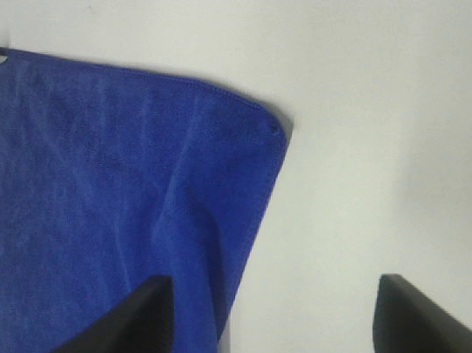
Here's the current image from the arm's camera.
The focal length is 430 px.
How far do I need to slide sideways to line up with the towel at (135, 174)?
Measured sideways from the fingers, the position of the towel at (135, 174) is 0.091m left.
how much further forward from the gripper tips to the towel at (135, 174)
The gripper's remaining advance to be level with the towel at (135, 174) is 0.185m.
